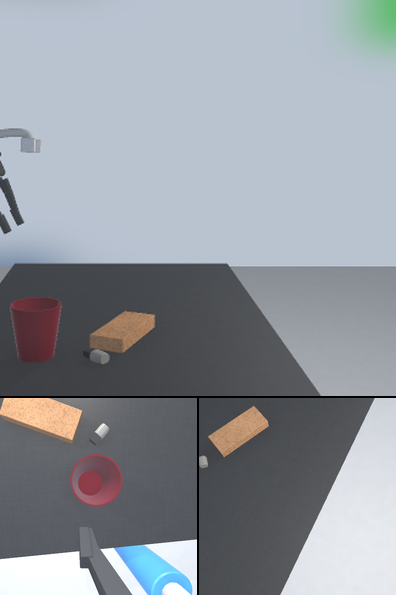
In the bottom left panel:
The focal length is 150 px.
In the end effector frame, the vertical misalignment between the approach axis and the box is 3.3 in up.
Compared with the jaws, the plug is off to the right.
To bring the jaws onto the plug vertically in the wrist view, the gripper should travel 2.1 in up.
Relative to my fingers, the cup is on my right.
The plug lies ahead of the gripper tips, along the gripper axis, by 9.0 in.
